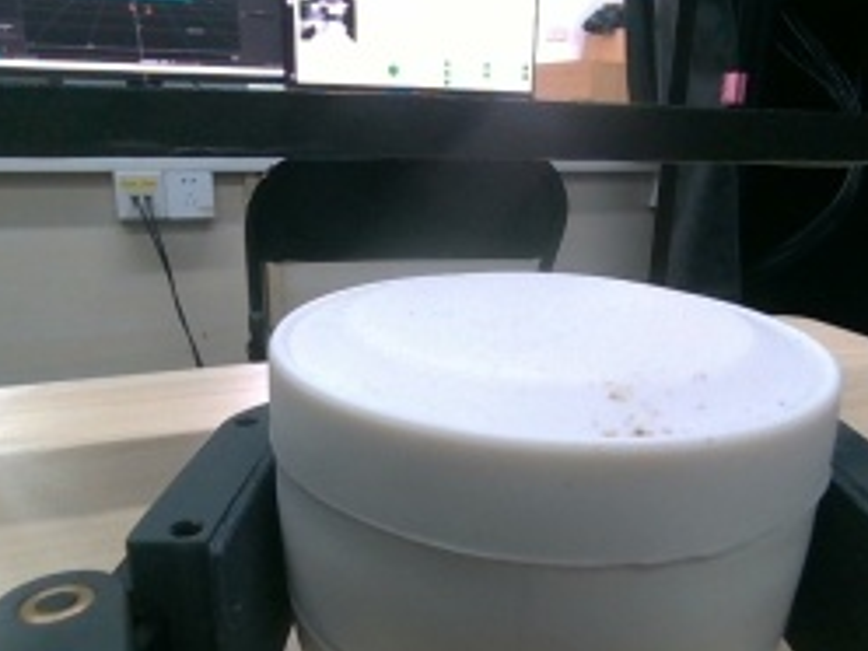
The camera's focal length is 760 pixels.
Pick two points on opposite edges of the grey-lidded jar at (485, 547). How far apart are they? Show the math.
Physical size: about 5.1 cm
Endpoints: (285, 547), (806, 547)
Size in the image = 806 - 285 = 521 px
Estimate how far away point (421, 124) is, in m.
0.209
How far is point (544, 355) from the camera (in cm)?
7.6
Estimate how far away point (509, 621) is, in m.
0.064
